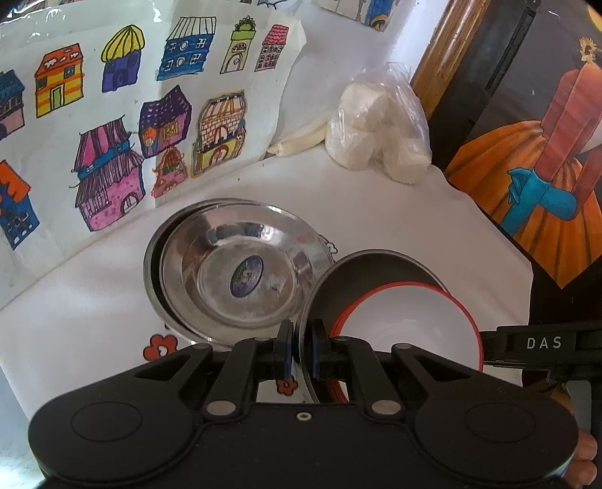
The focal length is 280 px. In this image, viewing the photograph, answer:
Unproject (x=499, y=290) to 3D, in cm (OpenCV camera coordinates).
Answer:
(33.0, 5.4, 38.9)

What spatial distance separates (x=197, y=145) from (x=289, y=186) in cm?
13.8

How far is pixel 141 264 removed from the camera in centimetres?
24.0

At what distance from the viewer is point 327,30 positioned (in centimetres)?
29.5

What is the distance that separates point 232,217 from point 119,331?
0.519 feet

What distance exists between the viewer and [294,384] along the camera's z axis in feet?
0.72

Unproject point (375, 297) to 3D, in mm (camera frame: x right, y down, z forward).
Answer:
(41, 22, 155)

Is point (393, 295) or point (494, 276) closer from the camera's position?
point (393, 295)

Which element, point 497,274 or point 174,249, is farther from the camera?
point 497,274

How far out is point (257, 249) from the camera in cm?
28.4

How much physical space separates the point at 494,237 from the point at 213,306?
55.5cm

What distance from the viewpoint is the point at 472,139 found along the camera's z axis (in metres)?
0.66

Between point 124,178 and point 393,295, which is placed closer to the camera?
point 393,295

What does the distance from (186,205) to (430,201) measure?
41.6cm

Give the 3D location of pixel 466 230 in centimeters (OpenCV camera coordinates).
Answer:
(30.5, -5.3, 46.3)

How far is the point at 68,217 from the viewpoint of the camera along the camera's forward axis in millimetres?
191

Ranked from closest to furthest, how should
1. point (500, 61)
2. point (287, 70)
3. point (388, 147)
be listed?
point (287, 70) < point (388, 147) < point (500, 61)

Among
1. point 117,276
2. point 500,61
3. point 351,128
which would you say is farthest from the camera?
point 500,61

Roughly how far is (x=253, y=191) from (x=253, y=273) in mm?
127

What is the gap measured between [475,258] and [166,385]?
1.605ft

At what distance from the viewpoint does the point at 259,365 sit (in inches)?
3.73

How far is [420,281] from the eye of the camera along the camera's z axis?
180 millimetres

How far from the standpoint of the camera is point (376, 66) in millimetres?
479
